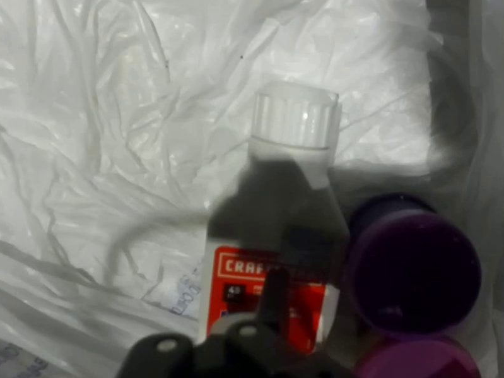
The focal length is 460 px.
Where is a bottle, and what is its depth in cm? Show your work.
Location: (276, 225)
Endpoints: (215, 206), (345, 224)
Size in the image = √((345 - 215)² + (224 - 206)²) = 131 px
Physical size ≈ 5.8 cm
Depth = focal length · physical size / size in the image = 460 · 5.8 / 131 = 20.4 cm
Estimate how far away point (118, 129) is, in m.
0.19
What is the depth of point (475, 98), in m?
0.19
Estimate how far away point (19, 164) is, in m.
0.20
